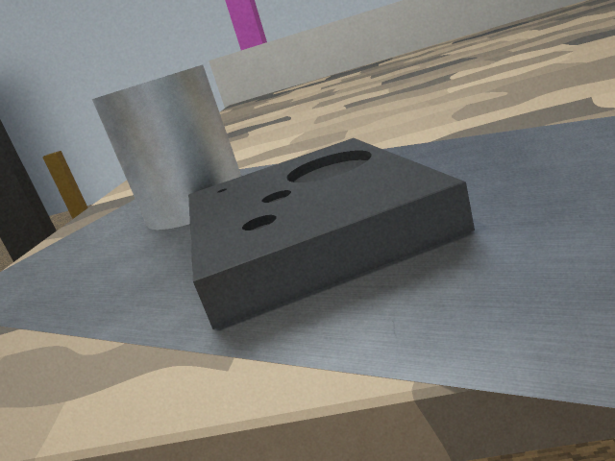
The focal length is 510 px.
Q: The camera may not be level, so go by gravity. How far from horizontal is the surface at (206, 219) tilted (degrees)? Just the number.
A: 0
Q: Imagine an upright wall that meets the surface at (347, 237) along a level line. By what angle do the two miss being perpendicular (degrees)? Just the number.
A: 90
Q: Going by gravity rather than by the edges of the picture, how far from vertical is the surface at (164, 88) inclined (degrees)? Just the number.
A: 0
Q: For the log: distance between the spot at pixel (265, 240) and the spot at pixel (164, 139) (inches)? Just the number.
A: 6
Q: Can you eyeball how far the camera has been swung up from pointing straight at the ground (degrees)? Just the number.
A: 70
